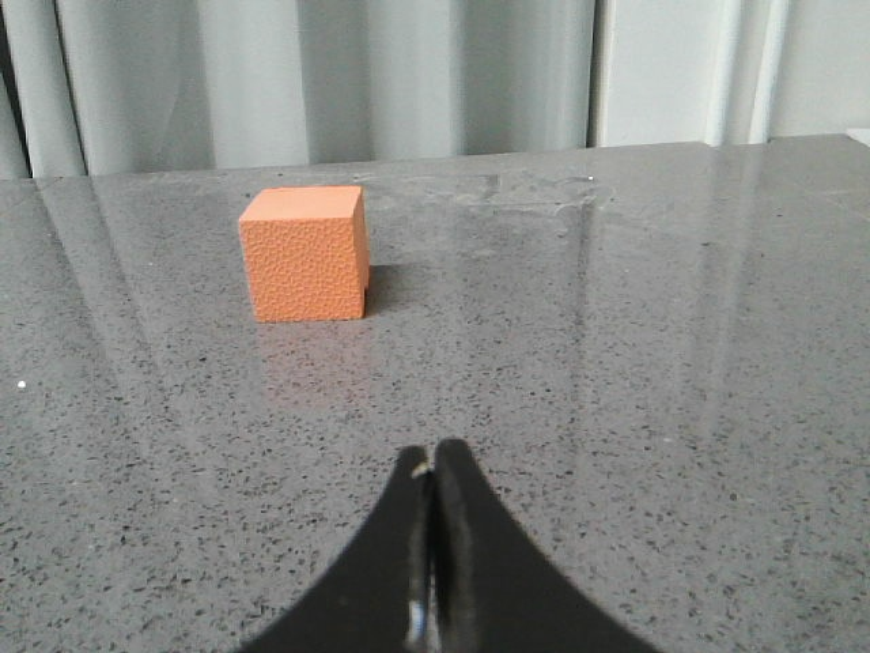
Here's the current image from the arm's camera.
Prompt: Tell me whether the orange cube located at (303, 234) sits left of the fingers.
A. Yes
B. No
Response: A

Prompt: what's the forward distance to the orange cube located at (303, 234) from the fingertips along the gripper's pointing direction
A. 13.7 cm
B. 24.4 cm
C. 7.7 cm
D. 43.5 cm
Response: B

